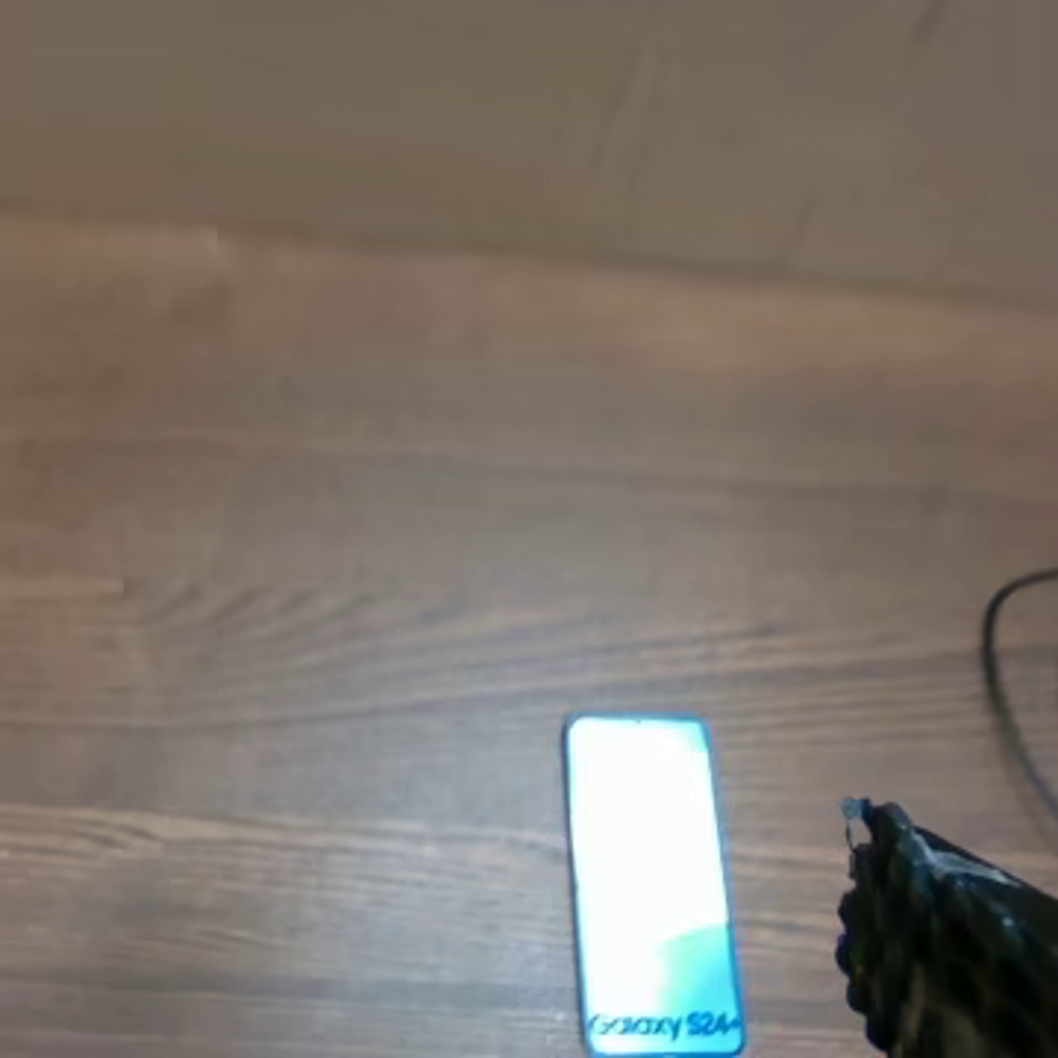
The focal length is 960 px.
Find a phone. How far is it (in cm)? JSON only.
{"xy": [656, 953], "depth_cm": 45.6}
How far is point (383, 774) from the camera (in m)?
0.486
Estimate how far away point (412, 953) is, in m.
0.452
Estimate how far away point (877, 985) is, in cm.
9.3
